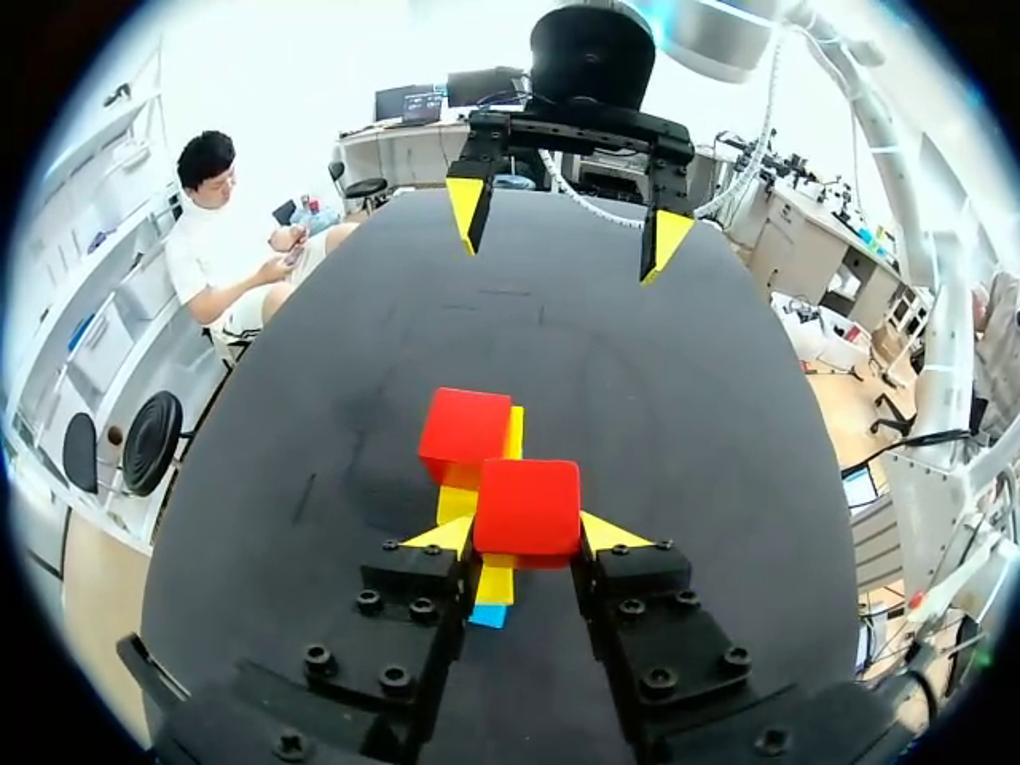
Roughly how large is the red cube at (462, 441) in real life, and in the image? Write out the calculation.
Physical size ~ 3.8 cm
Edges: (454, 486), (471, 392)
Size in pixels = sqrt((471 - 454)**2 + (486 - 392)**2) = 96 px
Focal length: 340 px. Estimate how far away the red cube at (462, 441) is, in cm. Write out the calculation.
Distance from the camera = focal length * physical size / size in pixels = 340 * 3.8 / 96 = 13.5 cm
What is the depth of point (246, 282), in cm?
80.2
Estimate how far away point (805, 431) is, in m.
0.26
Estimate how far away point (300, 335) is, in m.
0.32
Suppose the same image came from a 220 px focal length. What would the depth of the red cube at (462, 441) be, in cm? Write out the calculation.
Distance from the camera = focal length * physical size / size in pixels = 220 * 3.8 / 96 = 8.7 cm
